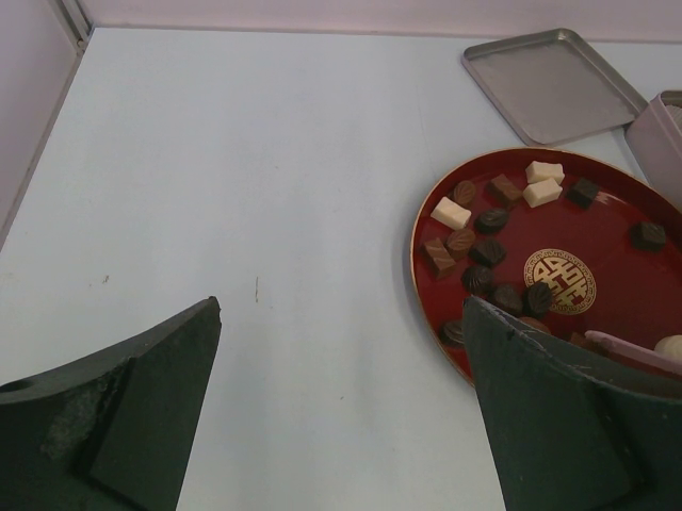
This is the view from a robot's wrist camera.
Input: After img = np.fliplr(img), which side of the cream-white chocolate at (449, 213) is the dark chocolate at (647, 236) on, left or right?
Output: left
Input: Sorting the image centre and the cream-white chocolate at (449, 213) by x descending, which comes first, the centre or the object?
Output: the object
